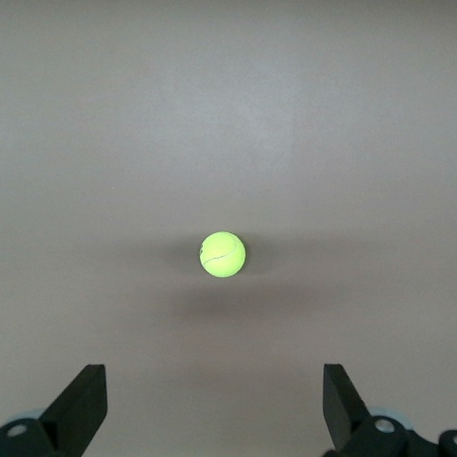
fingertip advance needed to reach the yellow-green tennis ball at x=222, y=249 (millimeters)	337
